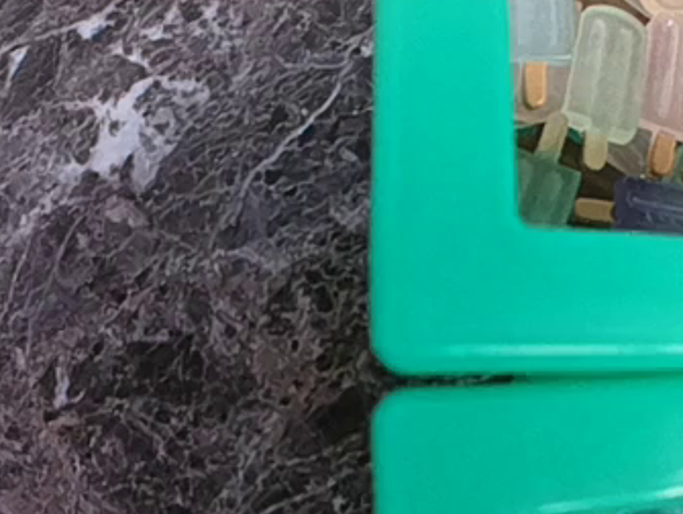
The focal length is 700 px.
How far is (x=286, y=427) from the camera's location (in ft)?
0.50

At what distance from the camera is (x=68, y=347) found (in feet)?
0.52

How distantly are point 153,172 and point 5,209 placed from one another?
41 millimetres

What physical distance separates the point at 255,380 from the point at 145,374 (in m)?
0.03

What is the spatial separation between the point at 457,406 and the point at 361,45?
5.27 inches

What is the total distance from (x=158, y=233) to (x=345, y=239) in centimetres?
4.4

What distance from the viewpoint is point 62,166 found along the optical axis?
16.7 cm

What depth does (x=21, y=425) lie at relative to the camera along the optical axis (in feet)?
0.51

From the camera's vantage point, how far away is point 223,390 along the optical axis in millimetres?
154

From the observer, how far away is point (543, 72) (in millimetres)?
123

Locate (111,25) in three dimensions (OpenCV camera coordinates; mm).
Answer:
(-62, -62, 174)

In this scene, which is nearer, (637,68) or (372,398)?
(637,68)

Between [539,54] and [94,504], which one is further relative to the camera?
[94,504]

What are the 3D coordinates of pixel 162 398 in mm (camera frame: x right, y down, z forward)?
(-42, 31, 155)

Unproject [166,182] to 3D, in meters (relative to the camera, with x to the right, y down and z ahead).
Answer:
(-0.042, -0.018, 0.164)

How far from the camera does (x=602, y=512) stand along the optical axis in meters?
0.05

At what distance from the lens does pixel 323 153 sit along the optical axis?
0.16m

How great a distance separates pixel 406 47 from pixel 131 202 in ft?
0.41

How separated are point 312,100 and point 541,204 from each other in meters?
0.07

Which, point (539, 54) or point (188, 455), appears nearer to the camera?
point (539, 54)

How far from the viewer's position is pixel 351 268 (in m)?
0.16
